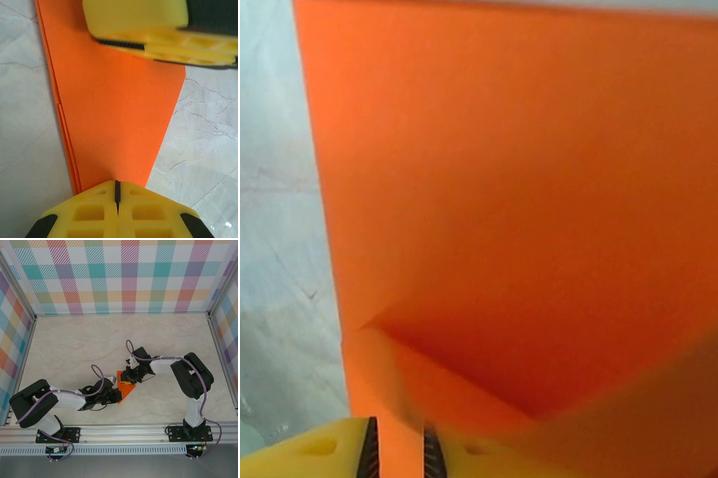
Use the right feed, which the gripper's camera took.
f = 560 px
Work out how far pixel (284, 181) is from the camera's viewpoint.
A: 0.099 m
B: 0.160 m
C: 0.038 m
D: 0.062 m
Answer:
A: 0.099 m
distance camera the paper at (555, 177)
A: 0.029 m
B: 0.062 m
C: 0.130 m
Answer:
B: 0.062 m
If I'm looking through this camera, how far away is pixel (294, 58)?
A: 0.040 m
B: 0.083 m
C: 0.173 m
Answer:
B: 0.083 m
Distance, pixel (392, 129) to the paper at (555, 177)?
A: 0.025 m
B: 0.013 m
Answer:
A: 0.025 m
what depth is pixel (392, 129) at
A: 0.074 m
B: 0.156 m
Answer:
A: 0.074 m
